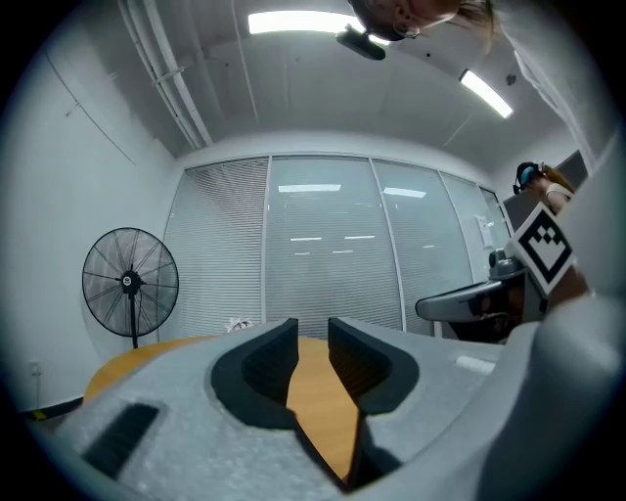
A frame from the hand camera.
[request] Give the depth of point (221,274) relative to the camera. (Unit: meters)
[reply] 1.06 m
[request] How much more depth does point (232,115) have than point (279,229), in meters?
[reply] 0.46 m
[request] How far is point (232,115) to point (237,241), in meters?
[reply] 2.11 m
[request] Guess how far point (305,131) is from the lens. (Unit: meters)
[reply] 1.61 m
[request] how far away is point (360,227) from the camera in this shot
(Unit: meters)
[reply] 1.27 m
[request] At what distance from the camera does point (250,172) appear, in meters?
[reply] 1.38 m
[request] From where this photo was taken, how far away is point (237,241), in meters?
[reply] 1.15 m
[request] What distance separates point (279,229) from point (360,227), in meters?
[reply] 0.71 m
